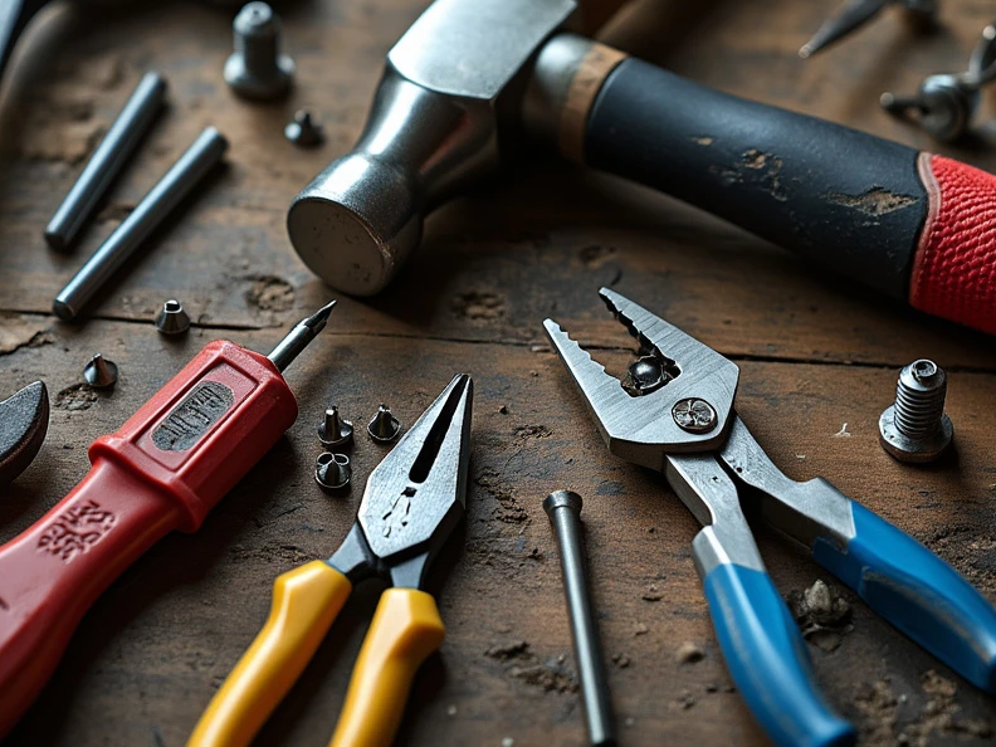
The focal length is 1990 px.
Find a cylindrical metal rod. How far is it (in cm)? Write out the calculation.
Location: (142, 221)
Opposite edges: (57, 315), (221, 135)
Size in the image = sqrt((221 - 57)**2 + (315 - 135)**2) = 244 px
Physical size ~ 7.1 cm
Depth = focal length * physical size / size in the image = 1990 * 7.1 / 244 = 57.9 cm
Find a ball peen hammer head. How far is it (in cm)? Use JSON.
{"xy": [426, 123], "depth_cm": 56.8}
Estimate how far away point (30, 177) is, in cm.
60.1
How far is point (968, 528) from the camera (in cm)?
51.9
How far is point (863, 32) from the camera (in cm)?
64.6
